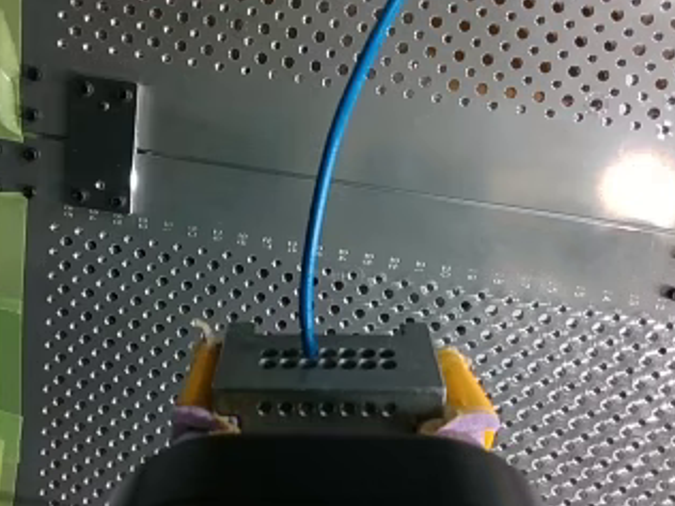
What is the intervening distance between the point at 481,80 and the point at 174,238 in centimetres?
25.9

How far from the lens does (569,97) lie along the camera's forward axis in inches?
18.30

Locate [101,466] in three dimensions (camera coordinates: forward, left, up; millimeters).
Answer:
(549, 204, -185)

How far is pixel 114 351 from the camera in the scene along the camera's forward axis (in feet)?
1.726

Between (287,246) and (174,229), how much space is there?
0.090 metres

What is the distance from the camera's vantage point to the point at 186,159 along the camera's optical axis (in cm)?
49.1

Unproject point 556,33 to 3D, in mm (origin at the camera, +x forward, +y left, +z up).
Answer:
(453, -150, 151)

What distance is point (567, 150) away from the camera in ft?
1.536

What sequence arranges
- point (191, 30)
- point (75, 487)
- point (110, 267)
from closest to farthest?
point (191, 30) → point (110, 267) → point (75, 487)

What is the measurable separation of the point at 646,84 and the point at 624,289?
0.481 ft

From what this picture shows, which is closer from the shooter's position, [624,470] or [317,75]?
[317,75]

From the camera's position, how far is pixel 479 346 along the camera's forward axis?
50.4cm

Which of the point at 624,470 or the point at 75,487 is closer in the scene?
the point at 624,470

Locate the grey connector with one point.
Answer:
(325,387)

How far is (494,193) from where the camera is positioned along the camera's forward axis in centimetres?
47.8

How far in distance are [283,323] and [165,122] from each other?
17.9 centimetres

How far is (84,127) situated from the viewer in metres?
0.486

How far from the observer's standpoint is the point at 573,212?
47.7 cm
